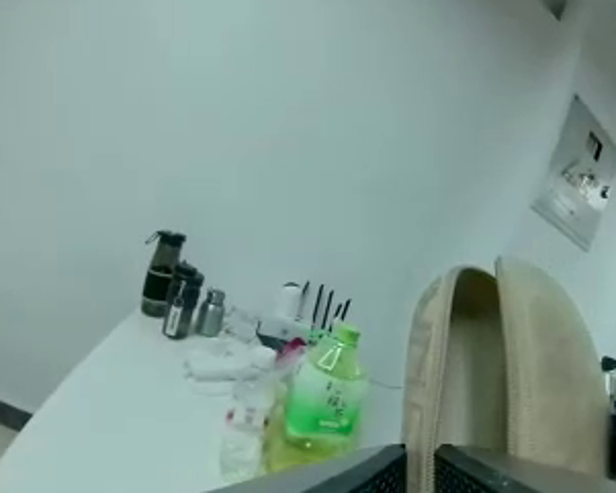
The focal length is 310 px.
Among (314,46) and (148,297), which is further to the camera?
(314,46)

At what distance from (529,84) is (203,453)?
1750 mm

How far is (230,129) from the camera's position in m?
1.048

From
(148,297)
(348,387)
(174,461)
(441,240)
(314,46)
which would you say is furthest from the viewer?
(441,240)

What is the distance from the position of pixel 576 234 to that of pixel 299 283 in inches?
48.05

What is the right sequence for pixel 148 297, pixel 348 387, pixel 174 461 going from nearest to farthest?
pixel 348 387 < pixel 174 461 < pixel 148 297

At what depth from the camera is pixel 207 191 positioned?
3.491ft

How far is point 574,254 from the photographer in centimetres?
105.3

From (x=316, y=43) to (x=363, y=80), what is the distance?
0.208 metres

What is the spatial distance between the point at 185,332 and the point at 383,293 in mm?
708

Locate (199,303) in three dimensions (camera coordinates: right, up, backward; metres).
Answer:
(-0.338, -0.168, -0.978)

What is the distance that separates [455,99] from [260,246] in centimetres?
94.0

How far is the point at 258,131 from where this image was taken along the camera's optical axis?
106.1cm

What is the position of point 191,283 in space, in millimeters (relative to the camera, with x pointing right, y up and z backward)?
(-312, -91, -849)

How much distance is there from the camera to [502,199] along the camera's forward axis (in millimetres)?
1100

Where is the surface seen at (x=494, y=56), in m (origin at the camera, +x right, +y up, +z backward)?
(0.733, 0.875, -1.104)

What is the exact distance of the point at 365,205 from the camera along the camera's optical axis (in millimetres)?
1129

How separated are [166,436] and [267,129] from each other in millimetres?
910

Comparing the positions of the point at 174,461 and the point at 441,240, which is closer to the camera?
the point at 174,461

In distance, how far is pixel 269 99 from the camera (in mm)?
1050

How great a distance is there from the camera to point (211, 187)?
41.92 inches

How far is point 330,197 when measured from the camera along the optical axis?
111.3 cm

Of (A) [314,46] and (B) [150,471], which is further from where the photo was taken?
(A) [314,46]
